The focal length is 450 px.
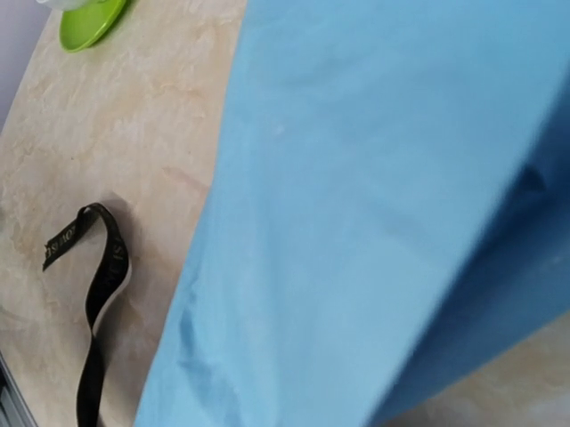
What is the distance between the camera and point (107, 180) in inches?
15.48

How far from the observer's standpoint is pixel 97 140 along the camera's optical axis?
16.47 inches

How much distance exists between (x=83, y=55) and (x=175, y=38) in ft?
0.57

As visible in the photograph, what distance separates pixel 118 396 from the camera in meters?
0.33

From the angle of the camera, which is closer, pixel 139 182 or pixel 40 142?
pixel 139 182

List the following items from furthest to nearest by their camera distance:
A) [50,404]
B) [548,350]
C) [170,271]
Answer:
[50,404] → [170,271] → [548,350]

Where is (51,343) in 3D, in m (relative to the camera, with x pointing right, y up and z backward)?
(-0.225, -0.127, -0.407)

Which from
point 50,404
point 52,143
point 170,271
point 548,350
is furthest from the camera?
point 52,143

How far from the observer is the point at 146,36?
0.40 metres

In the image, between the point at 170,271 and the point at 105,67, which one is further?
the point at 105,67

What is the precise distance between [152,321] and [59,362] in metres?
0.15

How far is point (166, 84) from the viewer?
14.44 inches

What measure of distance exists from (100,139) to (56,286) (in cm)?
15.1

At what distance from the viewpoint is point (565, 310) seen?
0.18 meters

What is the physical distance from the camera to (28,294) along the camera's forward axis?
452 mm

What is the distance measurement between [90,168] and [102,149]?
2.4cm

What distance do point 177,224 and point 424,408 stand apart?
20.8 cm

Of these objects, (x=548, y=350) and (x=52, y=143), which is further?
(x=52, y=143)

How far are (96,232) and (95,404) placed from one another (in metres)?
0.15

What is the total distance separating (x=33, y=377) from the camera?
1.376 ft

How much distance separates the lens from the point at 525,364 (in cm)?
17.9

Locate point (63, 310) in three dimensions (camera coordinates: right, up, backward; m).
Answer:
(-0.206, -0.091, -0.402)

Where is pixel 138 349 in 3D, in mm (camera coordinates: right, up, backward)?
(-107, -102, -327)
